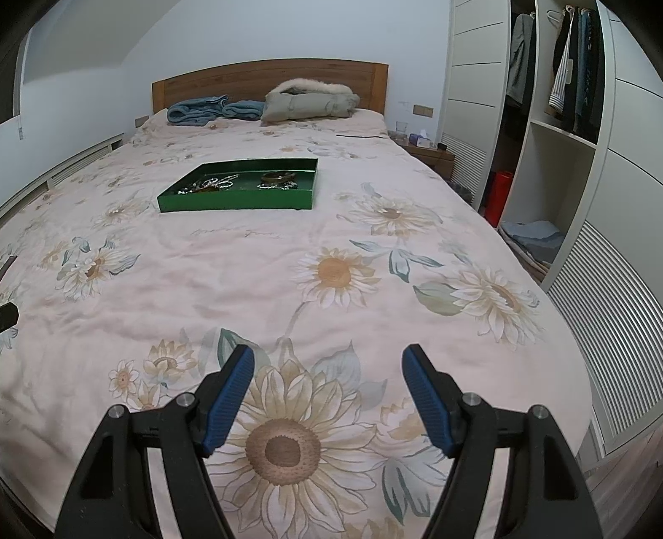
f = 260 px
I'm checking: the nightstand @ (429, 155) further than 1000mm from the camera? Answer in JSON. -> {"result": true}
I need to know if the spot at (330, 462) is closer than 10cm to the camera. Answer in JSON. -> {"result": false}
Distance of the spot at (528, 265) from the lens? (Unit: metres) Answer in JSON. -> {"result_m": 0.948}
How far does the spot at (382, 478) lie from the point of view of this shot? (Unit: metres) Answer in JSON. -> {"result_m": 0.123}
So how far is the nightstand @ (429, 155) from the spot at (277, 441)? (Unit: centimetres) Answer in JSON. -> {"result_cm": 175.4}
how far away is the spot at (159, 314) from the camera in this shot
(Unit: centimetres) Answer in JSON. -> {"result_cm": 22.3}
